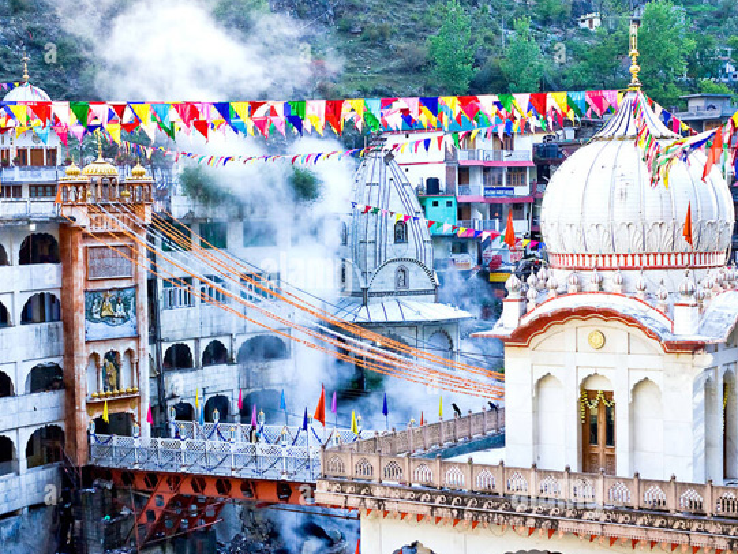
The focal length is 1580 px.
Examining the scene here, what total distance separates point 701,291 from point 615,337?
1804mm

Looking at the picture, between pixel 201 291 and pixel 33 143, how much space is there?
12091mm

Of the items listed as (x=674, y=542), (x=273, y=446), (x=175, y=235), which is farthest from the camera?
(x=175, y=235)

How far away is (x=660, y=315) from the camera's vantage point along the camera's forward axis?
2905cm

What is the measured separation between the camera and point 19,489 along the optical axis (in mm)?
46613

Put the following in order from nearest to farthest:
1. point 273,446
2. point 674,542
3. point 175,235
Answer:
1. point 674,542
2. point 273,446
3. point 175,235

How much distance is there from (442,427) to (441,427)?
0.15 feet

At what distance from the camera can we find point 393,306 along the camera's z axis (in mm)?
60174

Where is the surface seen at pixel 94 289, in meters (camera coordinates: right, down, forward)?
(-8.46, 0.40, 48.42)

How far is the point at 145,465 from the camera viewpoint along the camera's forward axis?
45401 mm

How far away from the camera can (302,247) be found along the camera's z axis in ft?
205

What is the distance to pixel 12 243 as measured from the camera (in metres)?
47.4

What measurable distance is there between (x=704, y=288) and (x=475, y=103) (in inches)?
423

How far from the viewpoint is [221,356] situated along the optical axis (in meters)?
58.7

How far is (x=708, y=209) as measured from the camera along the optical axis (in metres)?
30.3

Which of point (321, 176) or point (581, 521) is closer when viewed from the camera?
point (581, 521)

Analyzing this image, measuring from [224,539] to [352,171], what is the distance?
22.2m

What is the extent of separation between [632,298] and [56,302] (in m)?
24.4

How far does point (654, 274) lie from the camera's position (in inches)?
1185

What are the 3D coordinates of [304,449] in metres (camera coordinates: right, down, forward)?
(-1.71, 4.61, 42.06)

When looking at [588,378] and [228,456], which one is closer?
[588,378]

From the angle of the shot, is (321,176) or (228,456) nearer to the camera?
(228,456)

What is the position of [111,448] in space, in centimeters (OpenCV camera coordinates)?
(-767, 510, 4670)
